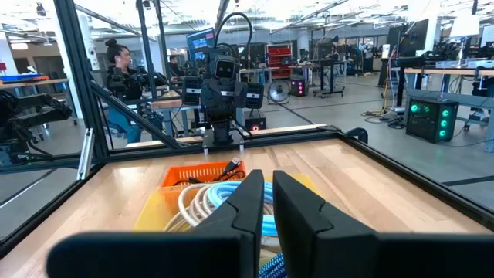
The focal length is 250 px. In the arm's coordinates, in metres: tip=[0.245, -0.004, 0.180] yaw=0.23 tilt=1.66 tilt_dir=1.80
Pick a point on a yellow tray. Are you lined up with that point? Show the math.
Yellow tray: at (160, 209)
Going straight down, the gripper lands: below the image
Error right in the image ≈ -0.162 m
Error up in the image ≈ 0.252 m
Image right, in the arm's axes = (cos(yaw), sin(yaw)) = (cos(0.23), sin(0.23)) = (0.974, 0.228)
Image up, in the arm's axes = (-sin(yaw), cos(yaw)) = (-0.228, 0.974)
Move = error right × image right + error up × image up = -0.162 × (0.974, 0.228) + 0.252 × (-0.228, 0.974) = (-0.215, 0.209) m
New position = tip + move = (0.245, -0.004) + (-0.215, 0.209) = (0.030, 0.205) m
Distance to move = √((-0.215)² + 0.209²) = 0.300 m
Lined up (within 0.02 m)? 0.300 ≥ 0.02, so no
